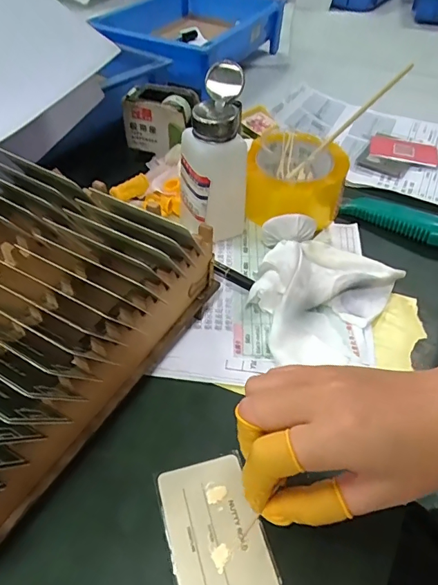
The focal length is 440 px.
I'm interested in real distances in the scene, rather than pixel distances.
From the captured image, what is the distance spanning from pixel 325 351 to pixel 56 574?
227 mm

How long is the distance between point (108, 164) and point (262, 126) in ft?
0.707

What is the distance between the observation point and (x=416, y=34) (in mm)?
872

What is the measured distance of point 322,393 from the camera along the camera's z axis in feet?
0.757

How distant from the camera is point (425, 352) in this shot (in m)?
0.363

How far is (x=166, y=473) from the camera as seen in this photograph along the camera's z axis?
11.26 inches

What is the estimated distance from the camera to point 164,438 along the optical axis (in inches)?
12.04

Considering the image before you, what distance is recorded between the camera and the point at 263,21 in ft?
2.457

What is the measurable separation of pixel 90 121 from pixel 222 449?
406 mm

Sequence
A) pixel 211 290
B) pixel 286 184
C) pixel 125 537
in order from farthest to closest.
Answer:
pixel 286 184
pixel 211 290
pixel 125 537

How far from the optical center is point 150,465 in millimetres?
291

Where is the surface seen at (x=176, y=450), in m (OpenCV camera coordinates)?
(-0.029, 0.108, 0.300)

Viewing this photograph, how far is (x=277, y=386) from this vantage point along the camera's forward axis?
0.246 m

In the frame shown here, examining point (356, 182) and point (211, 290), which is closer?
point (211, 290)

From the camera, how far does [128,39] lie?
576mm

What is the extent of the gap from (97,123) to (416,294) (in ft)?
1.309

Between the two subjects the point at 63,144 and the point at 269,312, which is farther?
the point at 63,144

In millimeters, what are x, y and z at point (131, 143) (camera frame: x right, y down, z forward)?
(-105, -178, 526)

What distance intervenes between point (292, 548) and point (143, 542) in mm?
88

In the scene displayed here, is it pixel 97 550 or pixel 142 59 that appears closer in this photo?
pixel 97 550

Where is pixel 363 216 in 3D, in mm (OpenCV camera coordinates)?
(156, -83, 475)

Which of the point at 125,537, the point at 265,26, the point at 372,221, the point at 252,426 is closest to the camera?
the point at 252,426

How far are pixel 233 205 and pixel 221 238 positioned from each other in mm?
36
